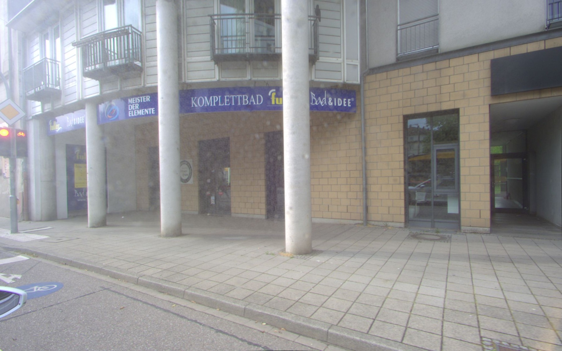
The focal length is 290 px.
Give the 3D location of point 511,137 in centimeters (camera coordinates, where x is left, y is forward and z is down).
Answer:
(-1068, 1334, -193)

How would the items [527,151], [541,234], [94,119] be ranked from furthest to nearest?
[527,151] → [94,119] → [541,234]

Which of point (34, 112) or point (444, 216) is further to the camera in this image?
point (34, 112)

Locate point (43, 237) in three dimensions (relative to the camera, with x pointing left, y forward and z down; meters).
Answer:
(6.43, 7.76, 1.47)

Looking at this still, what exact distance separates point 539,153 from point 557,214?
254cm

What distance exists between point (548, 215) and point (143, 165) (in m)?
15.6

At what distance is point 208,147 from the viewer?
14.2m

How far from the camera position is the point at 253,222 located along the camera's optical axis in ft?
31.0

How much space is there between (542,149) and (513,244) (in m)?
4.87

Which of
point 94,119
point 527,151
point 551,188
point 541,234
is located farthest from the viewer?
point 527,151

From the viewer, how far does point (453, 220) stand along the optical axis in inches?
296

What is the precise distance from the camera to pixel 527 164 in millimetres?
10535

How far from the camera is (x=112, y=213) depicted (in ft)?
42.7

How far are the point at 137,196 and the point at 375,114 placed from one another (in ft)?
38.8

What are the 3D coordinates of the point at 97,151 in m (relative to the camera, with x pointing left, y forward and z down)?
(5.92, 9.24, -0.90)

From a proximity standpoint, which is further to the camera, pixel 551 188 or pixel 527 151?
pixel 527 151

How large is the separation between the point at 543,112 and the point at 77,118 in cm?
1421

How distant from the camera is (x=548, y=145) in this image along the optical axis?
826 cm

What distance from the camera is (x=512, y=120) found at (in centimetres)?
854

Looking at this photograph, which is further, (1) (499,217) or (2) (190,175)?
(2) (190,175)

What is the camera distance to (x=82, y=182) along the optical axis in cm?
1238

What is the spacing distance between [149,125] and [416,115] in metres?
11.6

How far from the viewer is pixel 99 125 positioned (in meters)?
9.30
